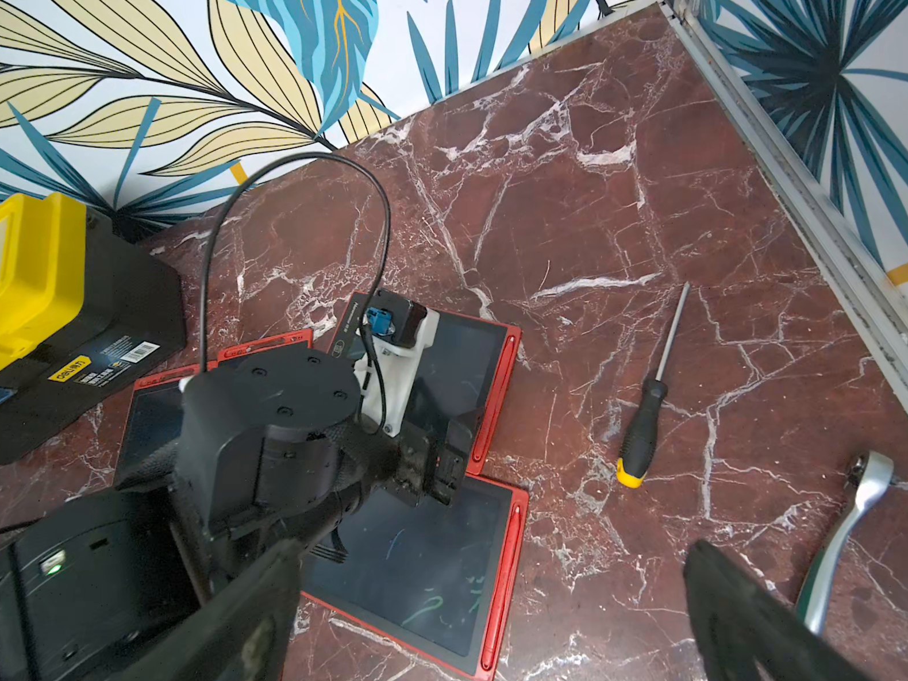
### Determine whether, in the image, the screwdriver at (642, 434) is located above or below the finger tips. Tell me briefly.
In the image, the screwdriver at (642, 434) is above the finger tips.

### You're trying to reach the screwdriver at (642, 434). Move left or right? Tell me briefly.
Hmm, right.

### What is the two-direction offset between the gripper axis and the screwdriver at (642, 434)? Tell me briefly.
You'd move 12.5 cm to the right and 12.1 cm down.

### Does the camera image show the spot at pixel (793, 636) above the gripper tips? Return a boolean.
False.

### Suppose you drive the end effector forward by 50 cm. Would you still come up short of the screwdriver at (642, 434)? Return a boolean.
false

